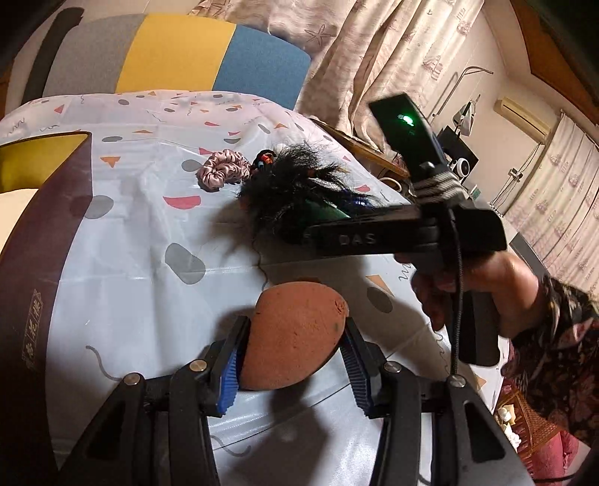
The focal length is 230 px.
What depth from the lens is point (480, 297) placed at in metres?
0.122

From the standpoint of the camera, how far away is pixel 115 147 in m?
0.187

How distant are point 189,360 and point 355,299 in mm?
138

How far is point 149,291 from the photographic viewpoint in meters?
0.107

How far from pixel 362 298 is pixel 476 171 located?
2.923m

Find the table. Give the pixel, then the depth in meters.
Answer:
(131,262), 0.112 meters

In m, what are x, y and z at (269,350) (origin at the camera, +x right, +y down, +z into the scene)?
(-0.011, 0.038, 0.093)

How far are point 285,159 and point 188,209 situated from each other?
0.293 ft

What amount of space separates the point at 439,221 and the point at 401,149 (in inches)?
1.89

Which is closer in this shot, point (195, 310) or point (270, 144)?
point (195, 310)

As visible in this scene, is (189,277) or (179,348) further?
(189,277)

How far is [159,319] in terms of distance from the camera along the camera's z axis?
3.89 inches

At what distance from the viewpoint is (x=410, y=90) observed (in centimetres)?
101.0

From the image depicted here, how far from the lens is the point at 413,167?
11.4 centimetres

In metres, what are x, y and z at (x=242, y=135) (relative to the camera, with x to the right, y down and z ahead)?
(-0.093, -0.226, 0.361)

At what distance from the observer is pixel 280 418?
3.56 inches

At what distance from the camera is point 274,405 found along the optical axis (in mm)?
95
